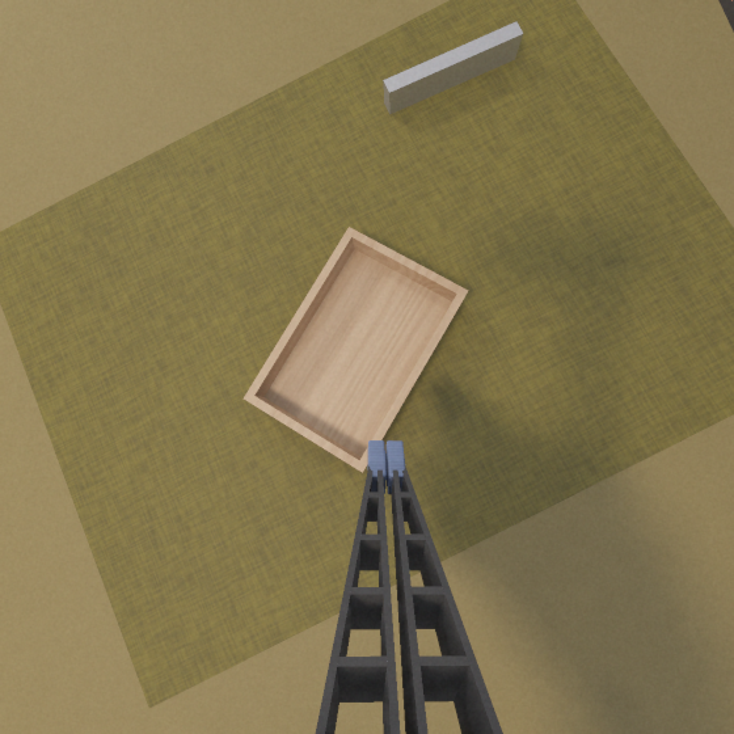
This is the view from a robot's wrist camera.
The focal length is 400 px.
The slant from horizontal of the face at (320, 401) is 0°.
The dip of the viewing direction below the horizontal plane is 82°.
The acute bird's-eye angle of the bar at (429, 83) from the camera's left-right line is 23°.
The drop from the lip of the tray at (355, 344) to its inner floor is 17mm.
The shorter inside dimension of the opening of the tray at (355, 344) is 69mm.
